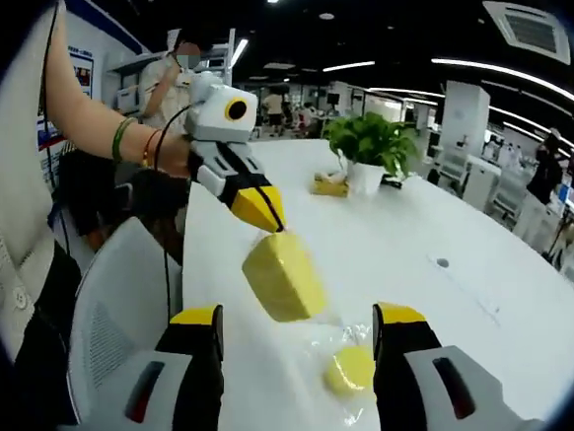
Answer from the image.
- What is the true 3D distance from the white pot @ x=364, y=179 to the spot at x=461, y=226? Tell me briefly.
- Looks like 0.430 m.
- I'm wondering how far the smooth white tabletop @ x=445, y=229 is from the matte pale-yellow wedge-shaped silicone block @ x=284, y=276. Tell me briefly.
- Roughly 0.668 m in a straight line.
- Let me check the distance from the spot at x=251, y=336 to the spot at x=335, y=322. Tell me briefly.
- roughly 0.145 m
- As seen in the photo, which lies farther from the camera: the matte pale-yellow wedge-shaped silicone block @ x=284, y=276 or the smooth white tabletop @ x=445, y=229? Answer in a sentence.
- The smooth white tabletop is the more distant one.
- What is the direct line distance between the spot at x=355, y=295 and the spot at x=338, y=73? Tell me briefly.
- 6.339 m
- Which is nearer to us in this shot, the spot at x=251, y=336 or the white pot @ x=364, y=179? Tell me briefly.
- The spot at x=251, y=336.
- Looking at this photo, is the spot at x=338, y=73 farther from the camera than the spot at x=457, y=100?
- Yep
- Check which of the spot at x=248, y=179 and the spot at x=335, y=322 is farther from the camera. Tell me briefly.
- Farther: the spot at x=335, y=322
